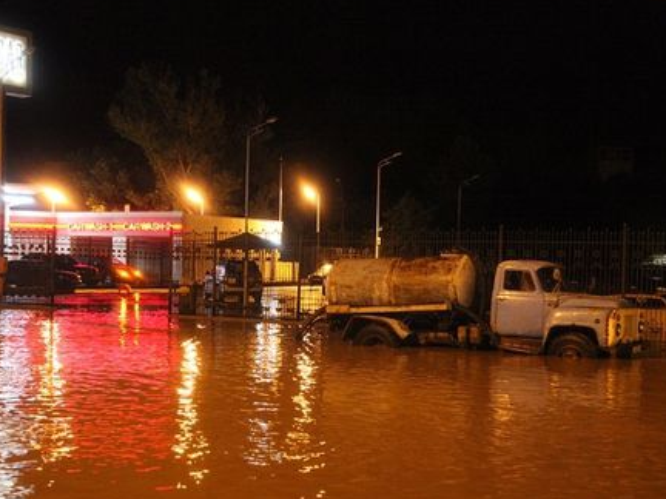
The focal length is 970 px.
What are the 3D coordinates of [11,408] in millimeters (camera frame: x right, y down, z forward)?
(-4238, 2106, 12866)

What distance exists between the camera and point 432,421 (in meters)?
12.4

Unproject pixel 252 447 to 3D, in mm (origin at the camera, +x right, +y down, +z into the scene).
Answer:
(-885, 2167, 10594)

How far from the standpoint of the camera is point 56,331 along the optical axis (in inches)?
982

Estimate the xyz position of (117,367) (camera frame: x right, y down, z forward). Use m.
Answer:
(-3.92, 2.15, 17.72)

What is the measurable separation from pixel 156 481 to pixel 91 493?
2.23 feet

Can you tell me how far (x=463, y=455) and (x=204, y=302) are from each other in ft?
72.4

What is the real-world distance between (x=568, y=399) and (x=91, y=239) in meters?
43.2

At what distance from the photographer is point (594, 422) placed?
40.6 feet

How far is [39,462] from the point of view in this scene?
970 centimetres

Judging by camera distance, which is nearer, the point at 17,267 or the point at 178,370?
the point at 178,370

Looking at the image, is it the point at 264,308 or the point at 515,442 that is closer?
the point at 515,442

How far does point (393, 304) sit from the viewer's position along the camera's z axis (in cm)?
2130

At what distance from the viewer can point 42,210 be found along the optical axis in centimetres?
5795

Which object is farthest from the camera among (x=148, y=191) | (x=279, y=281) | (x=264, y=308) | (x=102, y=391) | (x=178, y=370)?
(x=148, y=191)

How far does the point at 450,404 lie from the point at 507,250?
13.3 metres

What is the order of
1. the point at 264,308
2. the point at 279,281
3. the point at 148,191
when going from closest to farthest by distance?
the point at 264,308, the point at 279,281, the point at 148,191

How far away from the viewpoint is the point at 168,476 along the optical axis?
363 inches

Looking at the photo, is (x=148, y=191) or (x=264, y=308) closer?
(x=264, y=308)

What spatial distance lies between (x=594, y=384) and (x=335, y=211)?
199 ft

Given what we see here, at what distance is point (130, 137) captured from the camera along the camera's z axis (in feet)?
208

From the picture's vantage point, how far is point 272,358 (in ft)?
65.1

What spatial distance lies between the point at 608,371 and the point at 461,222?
5919 cm
